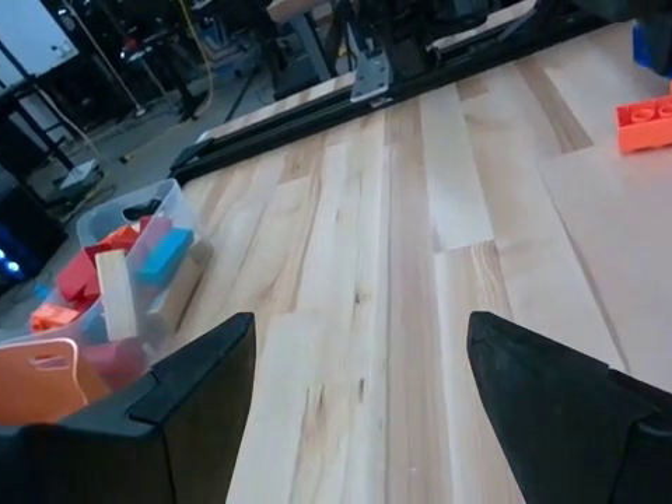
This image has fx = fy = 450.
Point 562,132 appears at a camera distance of 0.384 meters.
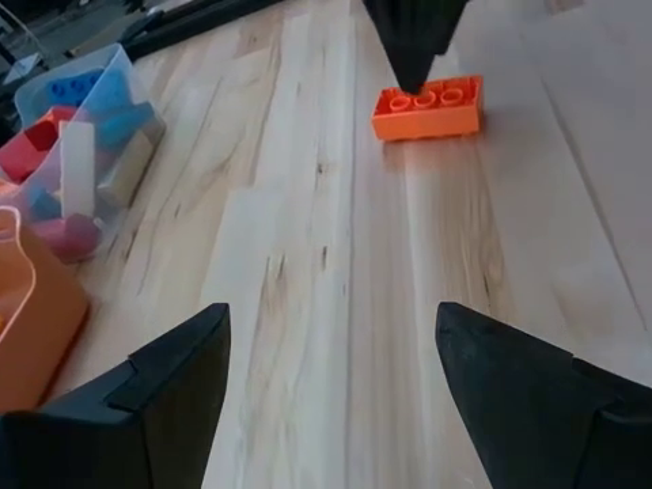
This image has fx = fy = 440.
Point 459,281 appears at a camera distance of 0.219 meters.
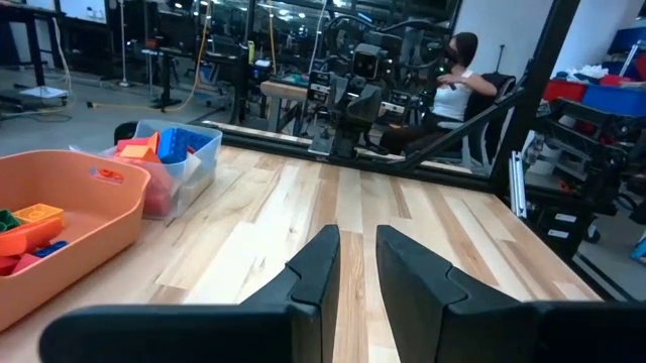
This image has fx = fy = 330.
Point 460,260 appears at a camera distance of 0.383 meters.
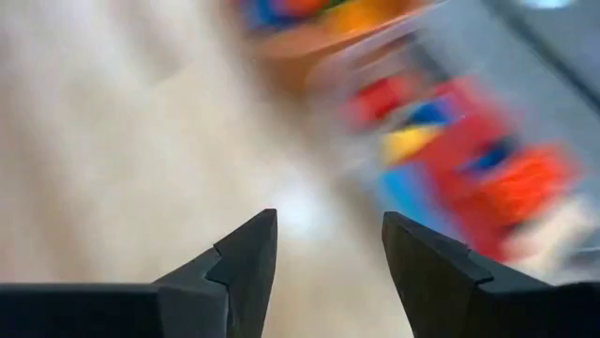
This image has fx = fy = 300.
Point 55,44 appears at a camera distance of 0.271 meters.
